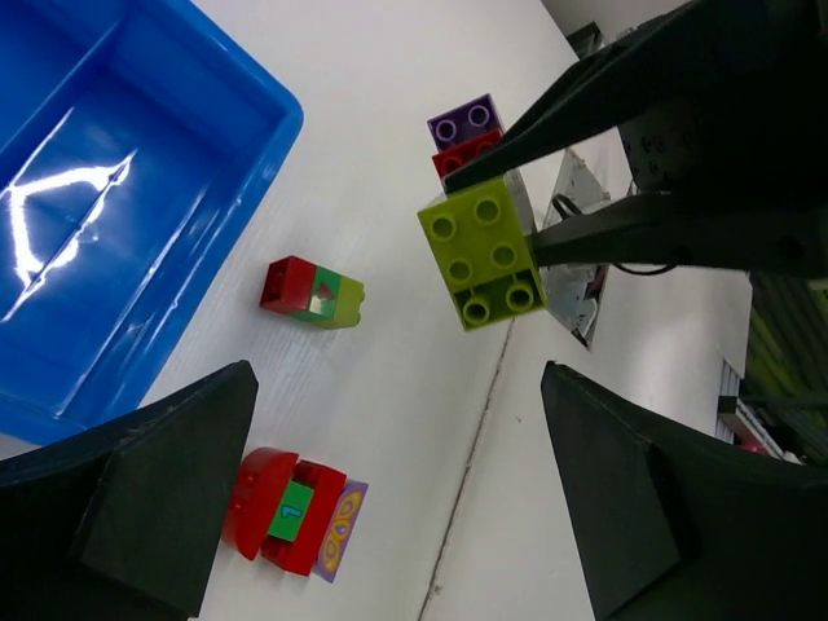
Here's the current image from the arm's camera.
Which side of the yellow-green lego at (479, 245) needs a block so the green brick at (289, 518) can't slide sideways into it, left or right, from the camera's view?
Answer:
left
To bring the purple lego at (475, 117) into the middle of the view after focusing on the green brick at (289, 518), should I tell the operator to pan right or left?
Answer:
right
